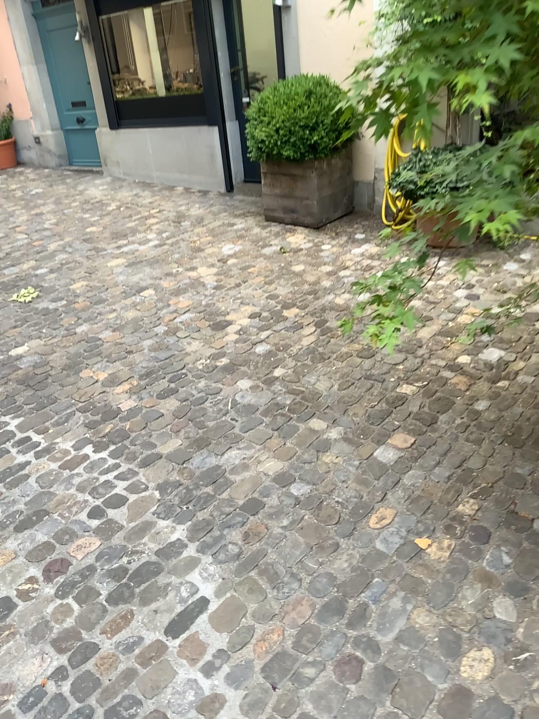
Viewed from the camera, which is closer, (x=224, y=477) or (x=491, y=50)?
(x=491, y=50)

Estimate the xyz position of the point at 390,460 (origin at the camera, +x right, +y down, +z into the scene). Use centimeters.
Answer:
(47, 42, 231)

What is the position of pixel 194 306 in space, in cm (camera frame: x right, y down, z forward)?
(-47, -29, 377)

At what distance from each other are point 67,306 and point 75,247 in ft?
4.16

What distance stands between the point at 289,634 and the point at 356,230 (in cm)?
374

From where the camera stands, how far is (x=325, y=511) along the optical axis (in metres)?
2.09

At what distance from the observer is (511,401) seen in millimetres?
2586

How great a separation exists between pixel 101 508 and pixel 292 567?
2.47 feet

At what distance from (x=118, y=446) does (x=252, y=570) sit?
907mm

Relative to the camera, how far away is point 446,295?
3658mm

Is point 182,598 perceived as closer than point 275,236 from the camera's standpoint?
Yes

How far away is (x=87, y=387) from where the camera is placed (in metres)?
2.96

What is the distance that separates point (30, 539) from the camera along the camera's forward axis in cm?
206

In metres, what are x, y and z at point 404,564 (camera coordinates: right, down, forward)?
(0.42, 0.66, 1.85)

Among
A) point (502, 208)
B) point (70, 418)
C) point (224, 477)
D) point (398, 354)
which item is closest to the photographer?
point (502, 208)

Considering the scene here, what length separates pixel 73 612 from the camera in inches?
70.0

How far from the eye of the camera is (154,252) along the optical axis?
4.73 metres

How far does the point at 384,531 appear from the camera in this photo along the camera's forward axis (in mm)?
1983

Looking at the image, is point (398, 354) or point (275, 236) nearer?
point (398, 354)

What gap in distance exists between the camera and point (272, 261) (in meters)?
4.40

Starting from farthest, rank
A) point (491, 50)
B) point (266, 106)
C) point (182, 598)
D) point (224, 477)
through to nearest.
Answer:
point (266, 106) > point (224, 477) > point (182, 598) > point (491, 50)

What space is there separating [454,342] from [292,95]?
2655mm

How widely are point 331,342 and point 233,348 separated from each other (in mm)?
529
